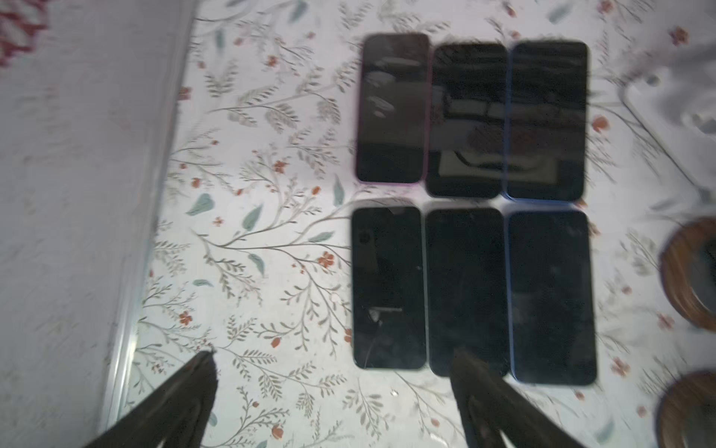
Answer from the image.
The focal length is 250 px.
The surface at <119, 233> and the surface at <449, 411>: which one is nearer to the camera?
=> The surface at <449, 411>, it seems.
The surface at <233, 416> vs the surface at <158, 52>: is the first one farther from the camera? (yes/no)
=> No.
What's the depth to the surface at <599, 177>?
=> 0.237 m from the camera.
